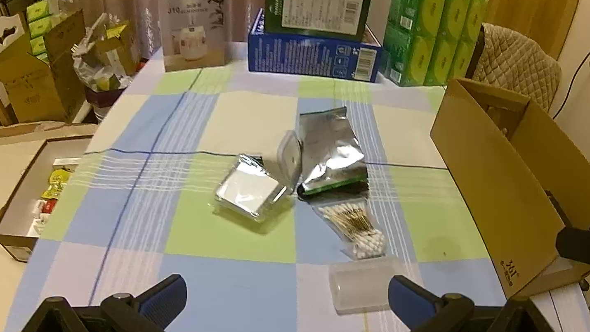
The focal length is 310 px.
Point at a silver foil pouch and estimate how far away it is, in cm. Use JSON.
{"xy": [333, 158], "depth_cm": 38.1}
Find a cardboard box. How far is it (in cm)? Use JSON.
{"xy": [272, 52], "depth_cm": 58.1}
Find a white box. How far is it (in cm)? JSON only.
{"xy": [192, 20], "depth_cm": 52.3}
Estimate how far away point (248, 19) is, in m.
1.387
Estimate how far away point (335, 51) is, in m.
0.578
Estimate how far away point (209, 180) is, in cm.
40.4
